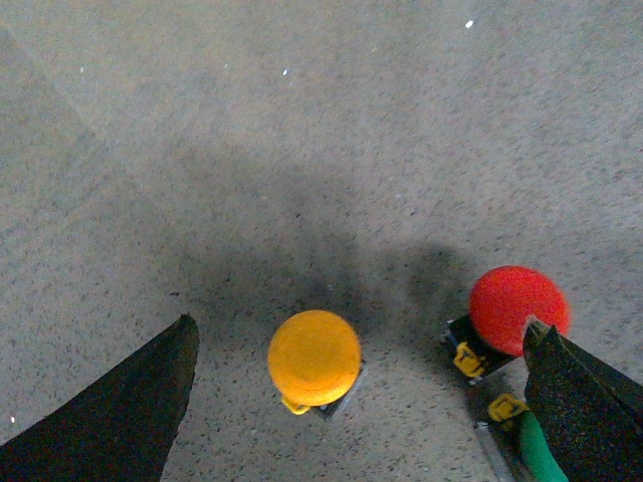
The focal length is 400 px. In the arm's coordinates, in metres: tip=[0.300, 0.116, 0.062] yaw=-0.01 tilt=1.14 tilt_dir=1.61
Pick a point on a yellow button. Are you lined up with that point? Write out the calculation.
Yellow button: at (313, 357)
Going straight down, the gripper lands at: (357, 431)
Error right in the picture: about -0.015 m
Error up in the picture: about 0.012 m
Picture right, in the arm's axes = (cos(yaw), sin(yaw)) = (cos(-0.01), sin(-0.01)) = (1.000, -0.010)
Picture up, in the arm's axes = (-sin(yaw), cos(yaw)) = (0.010, 1.000)
Move = error right * picture right + error up * picture up = -0.015 * (1.000, -0.010) + 0.012 * (0.010, 1.000) = (-0.015, 0.012) m
Target = tip + move = (0.300, 0.116) + (-0.015, 0.012) = (0.285, 0.128) m
Distance to move = sqrt((-0.015)^2 + 0.012^2) = 0.019 m
Lined up (within 0.02 m)? 0.019 < 0.02, so yes
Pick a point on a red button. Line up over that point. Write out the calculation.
Red button: at (517, 310)
Going straight down, the gripper lands at: (357, 431)
Error right in the picture: about 0.068 m
Error up in the picture: about 0.034 m
Picture right, in the arm's axes = (cos(yaw), sin(yaw)) = (cos(-0.01), sin(-0.01)) = (1.000, -0.010)
Picture up, in the arm's axes = (-sin(yaw), cos(yaw)) = (0.010, 1.000)
Move = error right * picture right + error up * picture up = 0.068 * (1.000, -0.010) + 0.034 * (0.010, 1.000) = (0.068, 0.033) m
Target = tip + move = (0.300, 0.116) + (0.068, 0.033) = (0.368, 0.149) m
Distance to move = sqrt(0.068^2 + 0.033^2) = 0.076 m
Lined up before moving (within 0.02 m)? 0.076 >= 0.02, so no
